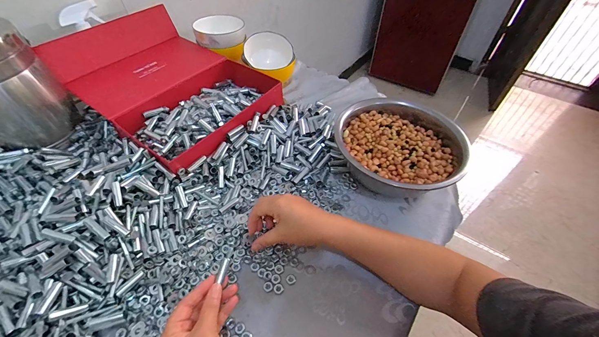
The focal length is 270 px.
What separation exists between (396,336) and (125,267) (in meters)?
0.383

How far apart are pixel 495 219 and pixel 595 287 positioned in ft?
1.368

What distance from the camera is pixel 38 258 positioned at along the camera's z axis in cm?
34.9

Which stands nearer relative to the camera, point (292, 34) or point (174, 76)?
point (174, 76)

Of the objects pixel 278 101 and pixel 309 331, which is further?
pixel 278 101

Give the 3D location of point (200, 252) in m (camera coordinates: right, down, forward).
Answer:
(-0.150, 0.127, 0.407)

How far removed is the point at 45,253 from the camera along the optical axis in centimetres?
35.3

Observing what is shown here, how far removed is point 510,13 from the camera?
1.761 metres

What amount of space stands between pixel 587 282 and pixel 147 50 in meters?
1.837

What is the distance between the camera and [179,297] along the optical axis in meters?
0.369

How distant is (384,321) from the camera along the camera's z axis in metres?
0.362

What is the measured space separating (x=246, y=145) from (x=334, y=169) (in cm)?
17.9

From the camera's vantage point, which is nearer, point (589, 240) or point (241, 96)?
point (241, 96)

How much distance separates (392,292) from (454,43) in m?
1.809

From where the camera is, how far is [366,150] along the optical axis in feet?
1.641

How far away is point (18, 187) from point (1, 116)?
129 mm

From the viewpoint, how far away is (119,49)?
24.63 inches

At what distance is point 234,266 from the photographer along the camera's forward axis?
0.402 m

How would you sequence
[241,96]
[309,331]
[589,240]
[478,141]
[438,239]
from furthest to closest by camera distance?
[478,141] > [589,240] > [241,96] > [438,239] > [309,331]

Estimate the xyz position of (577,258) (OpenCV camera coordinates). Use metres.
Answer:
(1.257, 0.409, 1.220)

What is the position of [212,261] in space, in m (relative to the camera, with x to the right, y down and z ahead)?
(-0.130, 0.139, 0.403)

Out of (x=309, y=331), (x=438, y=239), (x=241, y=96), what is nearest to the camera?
(x=309, y=331)

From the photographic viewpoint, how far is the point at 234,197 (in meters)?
0.474
